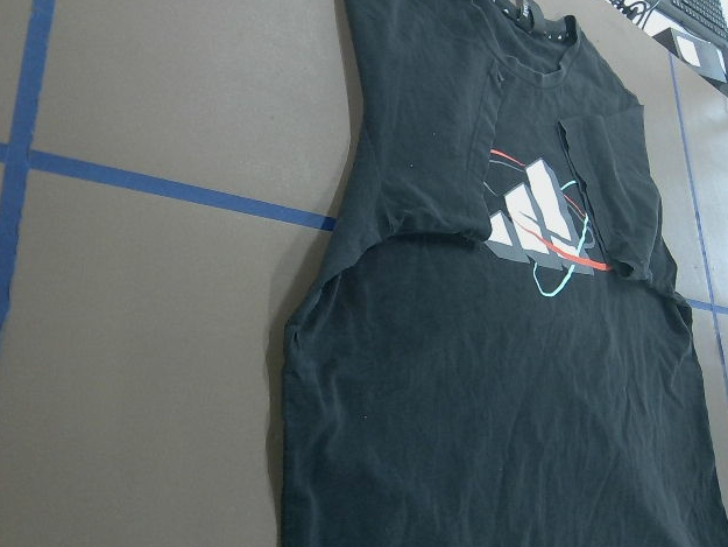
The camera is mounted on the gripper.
From the camera, how far is pixel (x=405, y=404)? Measure in centimeters. Leave out the unit.
36.5

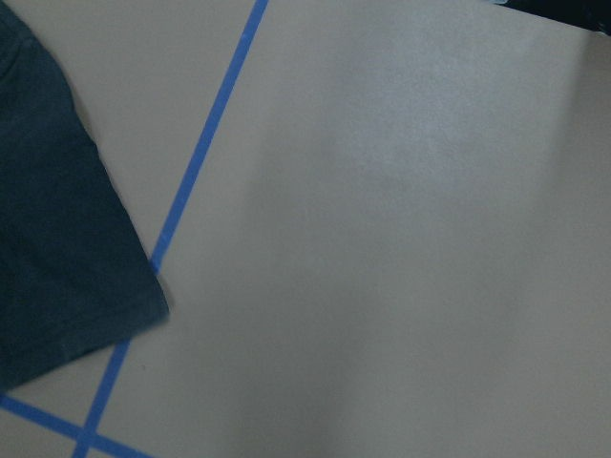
From the camera, how far is pixel (x=474, y=285)? Measure in centimeters. Leave out the unit.
30.9

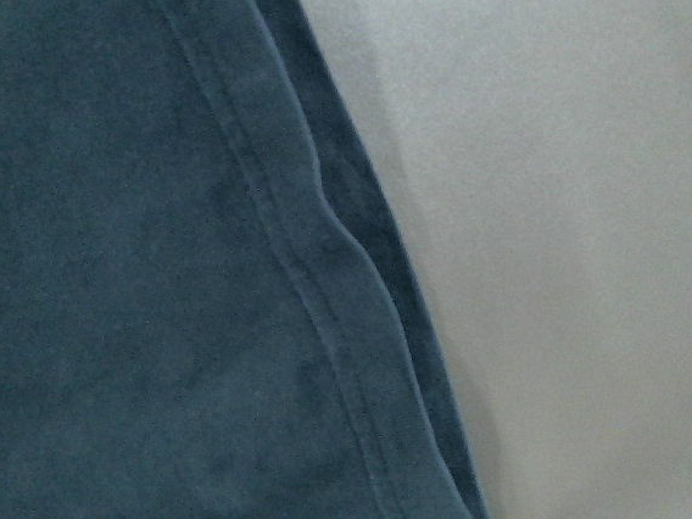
From the camera, how far is pixel (x=28, y=372)? Measure in centimeters. Leave out the unit.
14.4

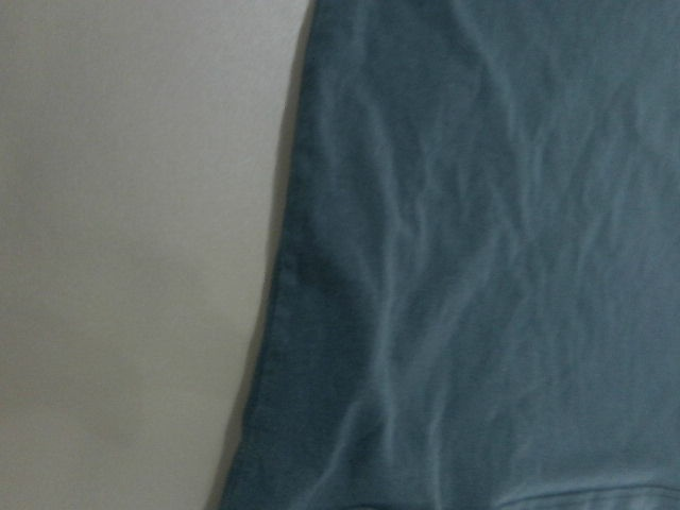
From the camera, how far is pixel (x=369, y=255)? Measure in centimeters. Leave out the unit.
19.8

